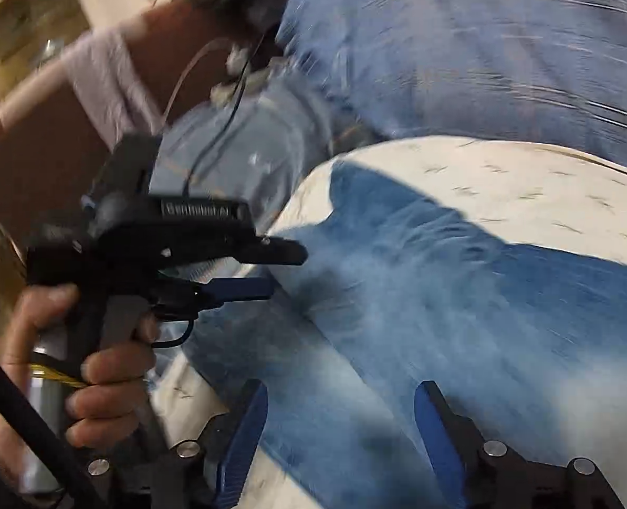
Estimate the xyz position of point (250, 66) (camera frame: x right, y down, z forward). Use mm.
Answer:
(-129, -378, 562)

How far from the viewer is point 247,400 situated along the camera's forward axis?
0.326 feet

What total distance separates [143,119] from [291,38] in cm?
39.3

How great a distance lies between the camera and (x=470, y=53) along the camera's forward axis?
1.105 ft

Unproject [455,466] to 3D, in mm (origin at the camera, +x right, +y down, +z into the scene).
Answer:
(40, 59, 71)

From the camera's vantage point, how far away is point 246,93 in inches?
19.79

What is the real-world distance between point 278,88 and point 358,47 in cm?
15.1

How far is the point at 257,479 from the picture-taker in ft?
0.483

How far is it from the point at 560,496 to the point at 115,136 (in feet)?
2.925

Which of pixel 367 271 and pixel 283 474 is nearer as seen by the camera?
pixel 283 474

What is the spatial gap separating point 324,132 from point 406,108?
12.9 centimetres

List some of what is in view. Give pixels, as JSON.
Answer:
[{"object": "cover", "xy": [543, 178]}, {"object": "pants", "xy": [490, 320]}]

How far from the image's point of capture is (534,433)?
0.105 meters

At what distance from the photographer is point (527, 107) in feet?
1.021

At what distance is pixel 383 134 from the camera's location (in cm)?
48.1

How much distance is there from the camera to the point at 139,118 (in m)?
0.660

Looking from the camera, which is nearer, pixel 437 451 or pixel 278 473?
pixel 437 451

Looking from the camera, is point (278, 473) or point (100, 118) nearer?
point (278, 473)
